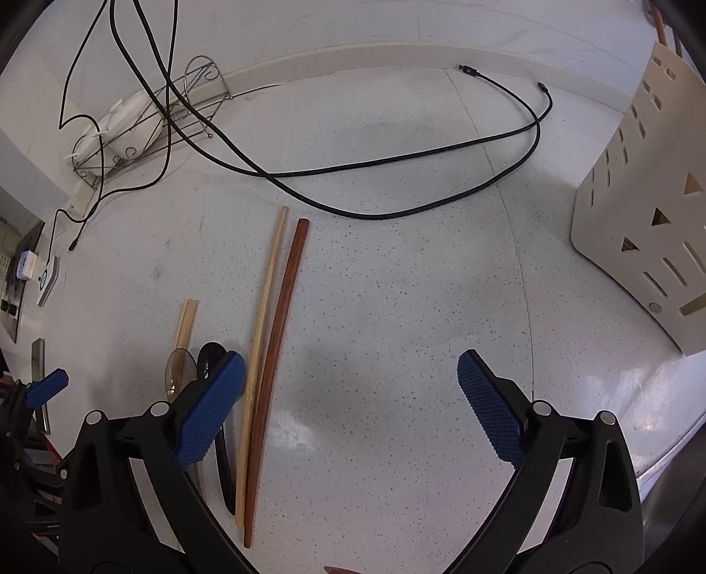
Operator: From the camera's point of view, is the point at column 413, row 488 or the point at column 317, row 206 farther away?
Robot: the point at column 317, row 206
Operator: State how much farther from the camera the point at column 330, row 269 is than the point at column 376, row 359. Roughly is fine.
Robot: 1 inch
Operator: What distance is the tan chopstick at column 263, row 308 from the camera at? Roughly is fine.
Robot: 7 inches
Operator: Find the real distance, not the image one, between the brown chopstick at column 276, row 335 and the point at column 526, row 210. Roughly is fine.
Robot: 8 inches
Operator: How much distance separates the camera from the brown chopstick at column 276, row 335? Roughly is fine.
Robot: 6 inches
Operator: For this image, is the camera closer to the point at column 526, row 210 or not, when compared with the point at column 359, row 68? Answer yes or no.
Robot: yes
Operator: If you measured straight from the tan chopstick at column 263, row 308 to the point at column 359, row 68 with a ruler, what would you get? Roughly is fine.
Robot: 12 inches
